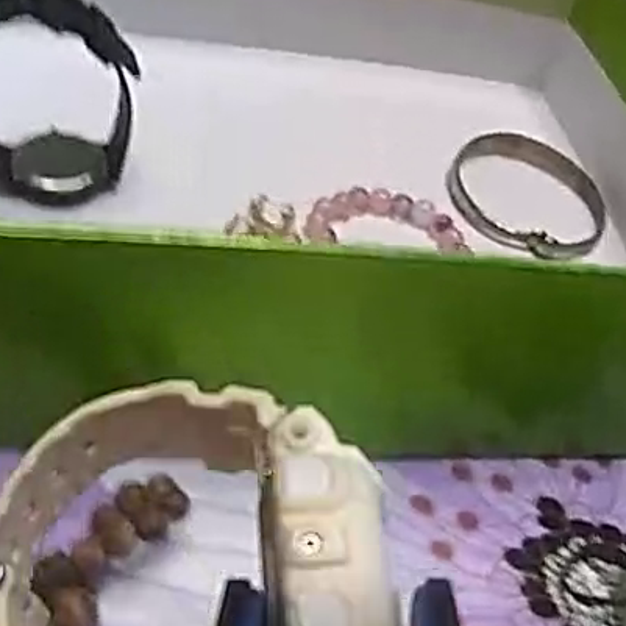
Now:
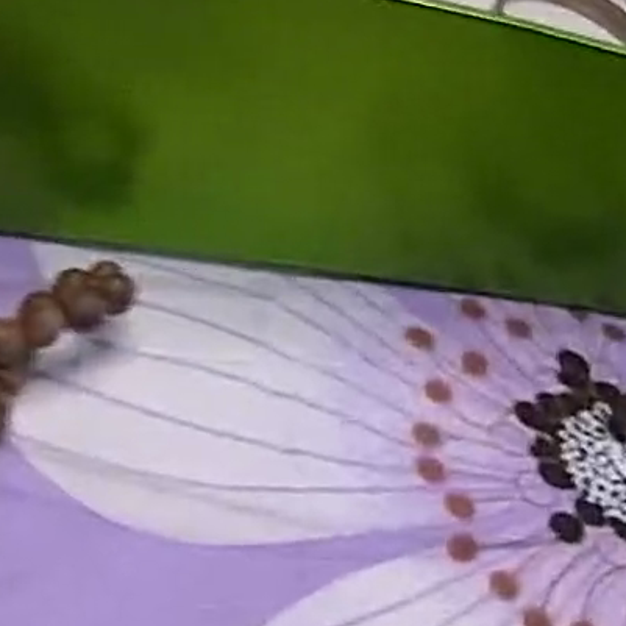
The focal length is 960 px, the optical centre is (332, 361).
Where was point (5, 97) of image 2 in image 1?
[65, 351]
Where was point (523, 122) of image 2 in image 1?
[496, 329]
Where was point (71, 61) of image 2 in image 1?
[121, 321]
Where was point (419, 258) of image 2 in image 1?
[413, 430]
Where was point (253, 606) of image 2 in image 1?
out of view
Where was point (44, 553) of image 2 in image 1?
out of view
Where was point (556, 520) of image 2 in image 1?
out of view
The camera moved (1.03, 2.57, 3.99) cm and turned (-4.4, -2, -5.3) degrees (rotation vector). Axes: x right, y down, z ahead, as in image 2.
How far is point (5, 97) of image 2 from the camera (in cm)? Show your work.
Same point in image 1: (65, 351)
Lens distortion: too large to triangulate
Depth: about 16.5 cm
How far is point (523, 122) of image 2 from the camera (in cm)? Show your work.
Same point in image 1: (496, 329)
Lens distortion: too large to triangulate
Depth: about 17.9 cm
